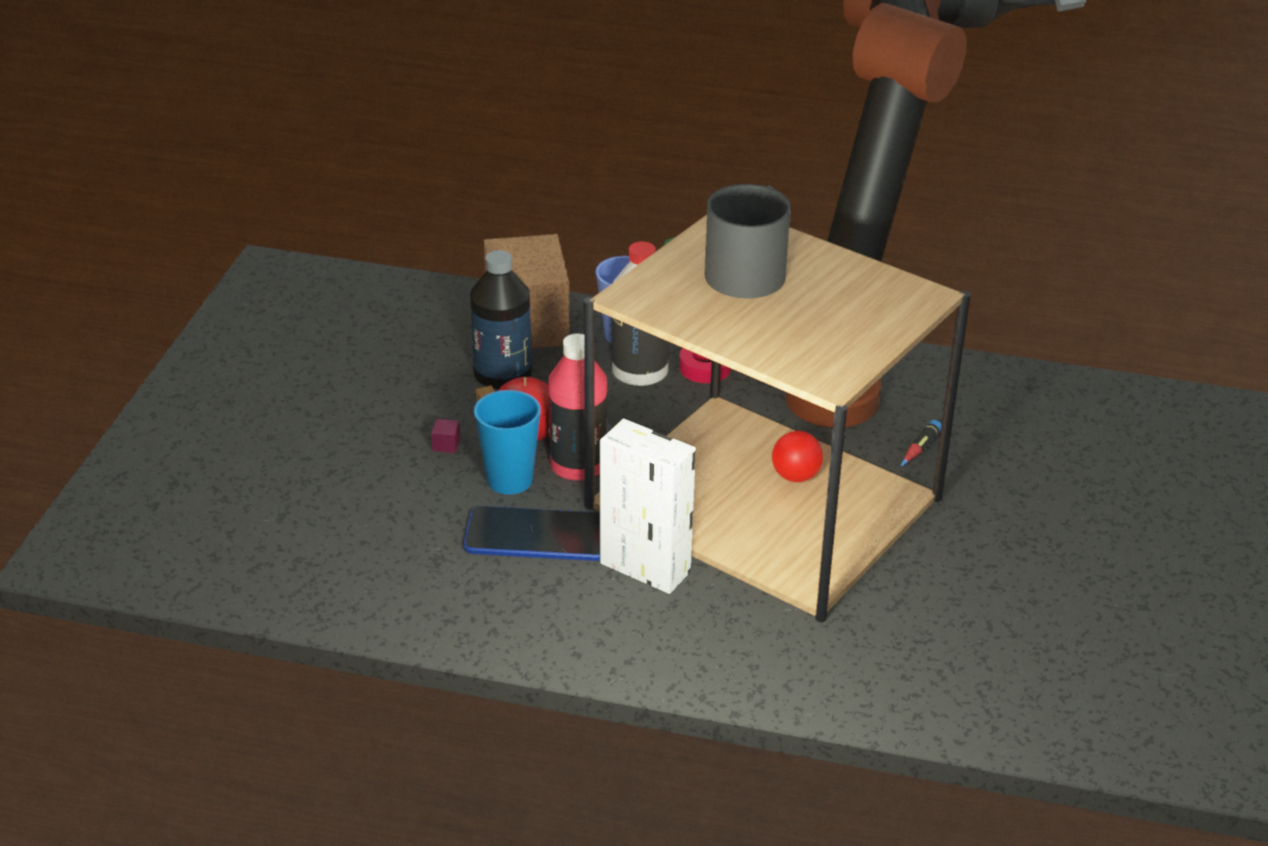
Input: What depth does the camera see the box seen at column 647, row 505 at? (in meters)
Output: It's roughly 1.96 m from the lens.
Input: How far is it from the cup seen at column 508, row 439 over to the mug seen at column 747, row 241? (in meters)
Output: Best guess: 0.35 m.
Input: the depth at the point at column 699, row 477? (in meters)
Output: The camera is 2.15 m from the point at column 699, row 477.
Input: How far is the mug seen at column 747, row 241 from where the picture was taken? (in meters)
Output: Close to 1.93 m.
Input: Estimate how far from the lens the point at column 811, row 510 is. (in meters)
Output: That's 2.11 m.
